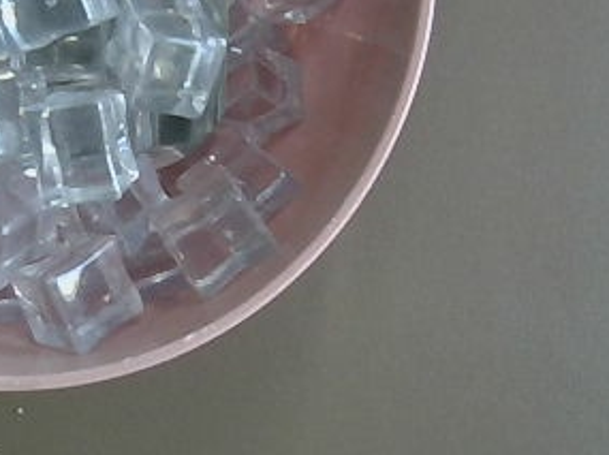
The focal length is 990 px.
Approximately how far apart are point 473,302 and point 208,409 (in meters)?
0.097

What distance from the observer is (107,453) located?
31.9cm

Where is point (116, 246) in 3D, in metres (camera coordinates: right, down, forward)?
(-0.047, 0.005, 0.246)

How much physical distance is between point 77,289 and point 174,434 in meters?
0.099

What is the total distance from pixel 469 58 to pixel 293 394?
0.126m

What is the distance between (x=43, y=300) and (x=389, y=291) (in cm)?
13.6

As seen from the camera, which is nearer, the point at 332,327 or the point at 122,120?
the point at 122,120

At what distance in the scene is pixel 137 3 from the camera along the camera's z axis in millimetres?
237

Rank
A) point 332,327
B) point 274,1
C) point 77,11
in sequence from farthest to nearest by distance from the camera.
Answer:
point 332,327 → point 274,1 → point 77,11

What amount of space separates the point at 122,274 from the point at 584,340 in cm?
17.8

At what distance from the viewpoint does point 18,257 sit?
0.241 m

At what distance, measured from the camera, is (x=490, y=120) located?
1.147ft

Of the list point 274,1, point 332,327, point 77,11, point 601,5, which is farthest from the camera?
point 601,5

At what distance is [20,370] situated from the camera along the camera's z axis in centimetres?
22.7

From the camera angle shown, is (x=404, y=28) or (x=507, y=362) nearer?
(x=404, y=28)

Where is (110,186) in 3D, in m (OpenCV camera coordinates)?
(-0.047, -0.010, 0.237)

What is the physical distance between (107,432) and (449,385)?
0.117 metres

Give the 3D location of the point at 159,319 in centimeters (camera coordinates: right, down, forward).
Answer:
(-3.7, 2.3, 24.9)

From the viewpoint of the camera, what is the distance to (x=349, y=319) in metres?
0.338

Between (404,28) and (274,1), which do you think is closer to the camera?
(404,28)

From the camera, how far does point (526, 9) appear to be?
353 millimetres

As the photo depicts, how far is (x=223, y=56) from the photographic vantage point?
236 millimetres

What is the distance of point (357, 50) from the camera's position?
10.74 inches
